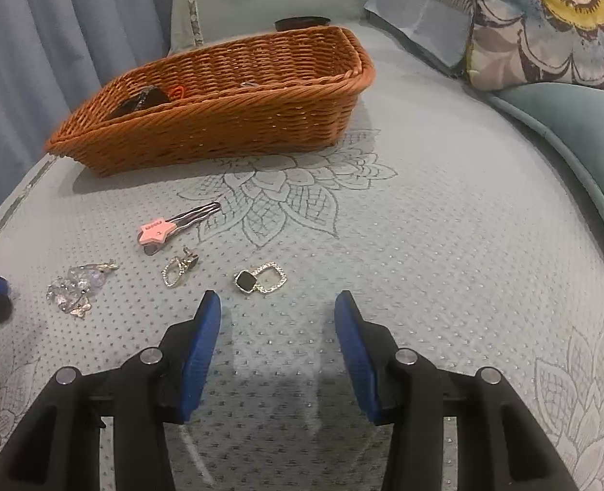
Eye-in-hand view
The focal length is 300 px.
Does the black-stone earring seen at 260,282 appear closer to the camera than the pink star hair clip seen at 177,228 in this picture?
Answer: Yes.
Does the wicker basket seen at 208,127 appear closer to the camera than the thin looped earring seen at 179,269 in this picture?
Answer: No.
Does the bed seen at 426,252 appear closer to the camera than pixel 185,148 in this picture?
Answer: Yes.
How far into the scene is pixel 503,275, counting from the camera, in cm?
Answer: 13.3 cm.
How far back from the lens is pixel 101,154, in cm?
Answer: 19.9 cm.
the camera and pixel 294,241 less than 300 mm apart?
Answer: Yes.
